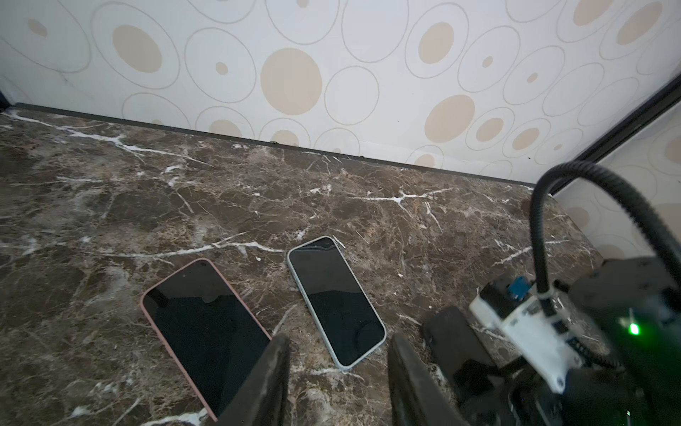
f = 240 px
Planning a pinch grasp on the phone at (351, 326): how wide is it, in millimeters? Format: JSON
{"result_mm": 73}
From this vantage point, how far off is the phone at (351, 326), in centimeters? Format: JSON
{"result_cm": 28.9}
